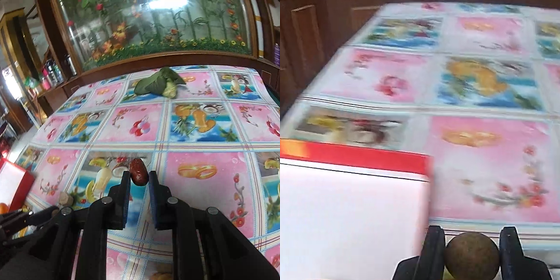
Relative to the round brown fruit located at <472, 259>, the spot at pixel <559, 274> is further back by 7 centimetres.
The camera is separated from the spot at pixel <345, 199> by 23 centimetres.
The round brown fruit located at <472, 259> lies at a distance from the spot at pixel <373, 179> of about 15 centimetres.
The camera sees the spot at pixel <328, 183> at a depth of 24 centimetres.
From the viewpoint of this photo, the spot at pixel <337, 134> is 30 centimetres away.
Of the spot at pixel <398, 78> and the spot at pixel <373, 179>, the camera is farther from the spot at pixel <398, 78>.
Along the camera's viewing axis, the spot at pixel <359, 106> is 34 centimetres out.
